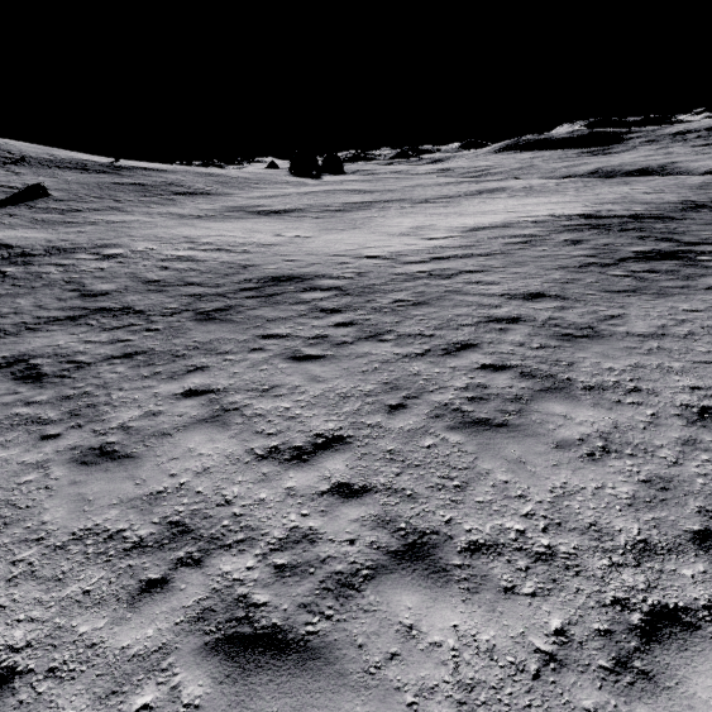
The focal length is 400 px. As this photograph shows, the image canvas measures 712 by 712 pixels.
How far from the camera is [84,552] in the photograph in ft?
15.5

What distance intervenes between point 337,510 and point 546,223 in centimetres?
2200

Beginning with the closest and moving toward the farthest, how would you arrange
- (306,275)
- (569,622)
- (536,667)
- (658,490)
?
1. (536,667)
2. (569,622)
3. (658,490)
4. (306,275)

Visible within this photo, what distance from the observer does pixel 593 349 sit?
27.2ft

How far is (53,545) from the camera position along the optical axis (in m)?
4.82

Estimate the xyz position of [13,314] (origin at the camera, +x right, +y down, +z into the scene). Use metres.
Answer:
(-10.57, -1.30, 12.63)

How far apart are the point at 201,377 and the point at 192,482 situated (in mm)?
3225

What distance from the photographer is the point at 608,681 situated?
321 centimetres

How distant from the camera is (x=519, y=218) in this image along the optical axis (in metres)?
24.1

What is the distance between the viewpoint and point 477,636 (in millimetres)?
3571

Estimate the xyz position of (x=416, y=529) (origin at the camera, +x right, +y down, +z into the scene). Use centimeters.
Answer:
(70, 197, 464)

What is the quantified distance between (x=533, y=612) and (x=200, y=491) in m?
4.10

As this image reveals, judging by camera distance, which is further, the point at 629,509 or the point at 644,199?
the point at 644,199

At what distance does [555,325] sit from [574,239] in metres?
10.8

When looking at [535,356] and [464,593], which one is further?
[535,356]

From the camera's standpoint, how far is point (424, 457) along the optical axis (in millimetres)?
5705

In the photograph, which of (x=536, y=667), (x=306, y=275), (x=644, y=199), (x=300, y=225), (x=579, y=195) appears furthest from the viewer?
(x=579, y=195)

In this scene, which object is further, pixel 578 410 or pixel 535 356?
pixel 535 356

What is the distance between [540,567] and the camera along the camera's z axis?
4106 mm

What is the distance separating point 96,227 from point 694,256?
31973 mm

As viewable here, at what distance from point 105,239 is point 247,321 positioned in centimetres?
1734

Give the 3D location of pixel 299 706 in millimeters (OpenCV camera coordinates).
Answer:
(-442, 2736, 3224)

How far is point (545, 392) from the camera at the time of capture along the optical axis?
6941 millimetres
